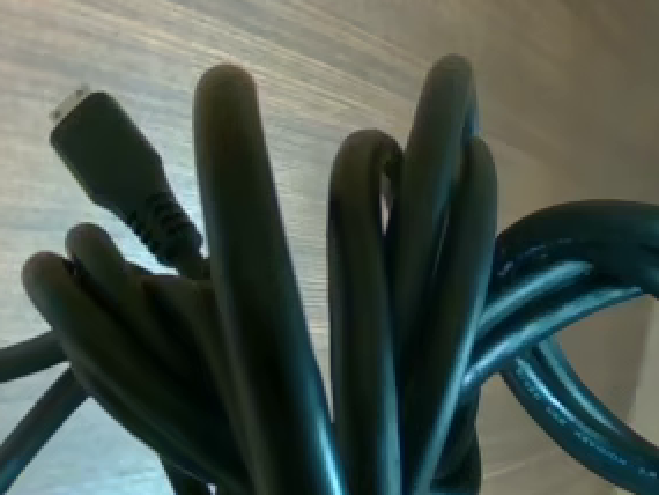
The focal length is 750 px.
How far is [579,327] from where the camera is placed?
68.9 centimetres

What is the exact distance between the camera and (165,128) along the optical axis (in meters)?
0.328

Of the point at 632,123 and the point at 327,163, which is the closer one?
the point at 327,163

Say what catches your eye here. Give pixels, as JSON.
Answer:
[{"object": "cords", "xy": [364, 331]}]

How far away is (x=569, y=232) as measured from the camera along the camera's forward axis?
11.0 cm

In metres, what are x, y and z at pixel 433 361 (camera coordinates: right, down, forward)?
(0.012, 0.013, 0.084)

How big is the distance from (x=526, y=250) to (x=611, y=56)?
1.960ft

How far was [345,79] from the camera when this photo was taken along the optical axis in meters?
0.406

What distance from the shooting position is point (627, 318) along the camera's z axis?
77.9cm

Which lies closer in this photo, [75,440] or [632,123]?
[75,440]

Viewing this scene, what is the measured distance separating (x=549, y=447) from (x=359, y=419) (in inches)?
26.19

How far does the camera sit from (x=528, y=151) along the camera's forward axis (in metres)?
0.564

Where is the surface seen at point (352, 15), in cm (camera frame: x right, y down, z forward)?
(1.2, -12.3, 40.4)

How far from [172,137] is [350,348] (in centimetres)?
26.8

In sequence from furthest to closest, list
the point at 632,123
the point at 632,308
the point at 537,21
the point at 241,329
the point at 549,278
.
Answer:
1. the point at 632,308
2. the point at 632,123
3. the point at 537,21
4. the point at 549,278
5. the point at 241,329

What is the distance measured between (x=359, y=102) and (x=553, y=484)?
47.0 cm

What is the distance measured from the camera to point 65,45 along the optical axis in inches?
11.41

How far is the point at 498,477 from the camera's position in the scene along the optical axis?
2.028 ft
